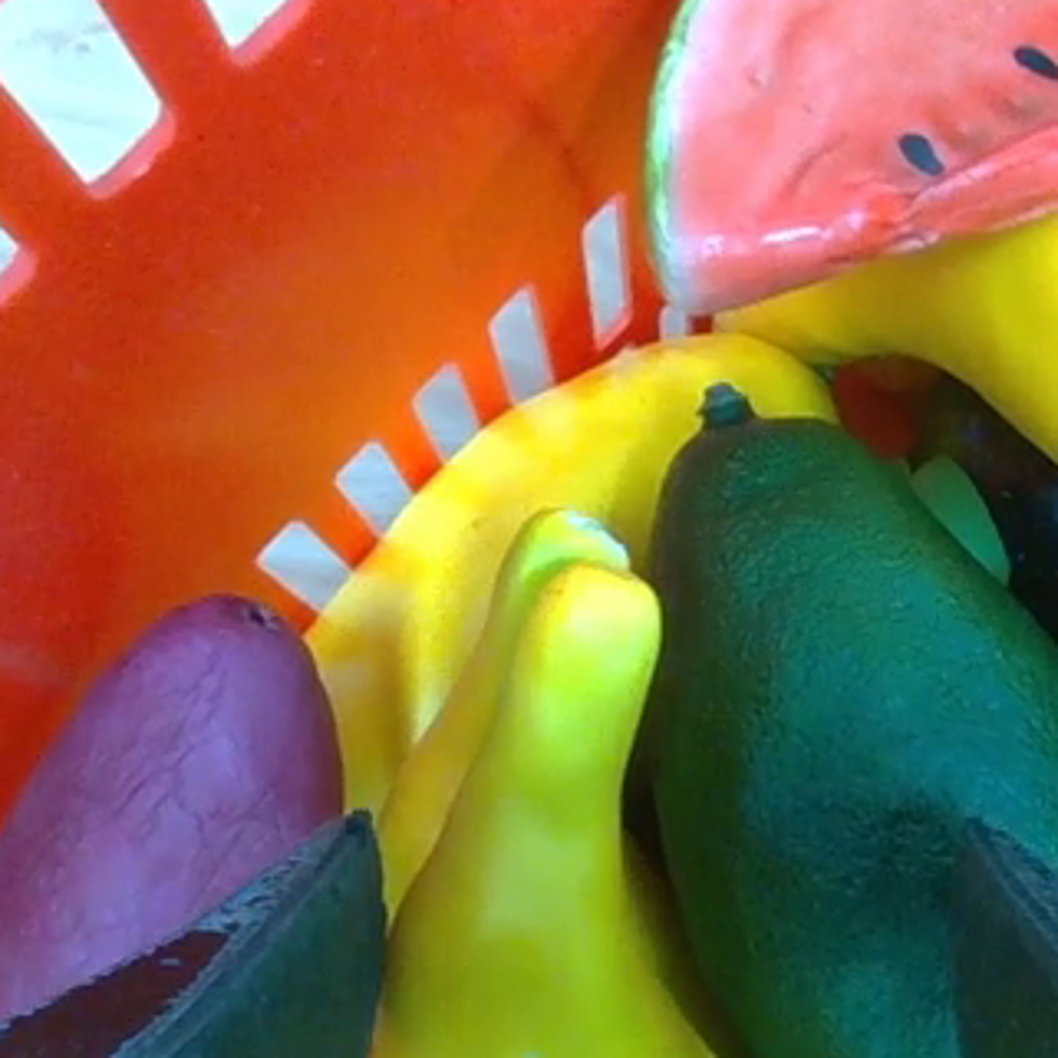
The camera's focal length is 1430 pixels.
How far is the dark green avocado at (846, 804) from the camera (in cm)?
16.3
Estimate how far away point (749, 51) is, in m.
0.146
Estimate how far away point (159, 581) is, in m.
0.170
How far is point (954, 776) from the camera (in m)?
0.149
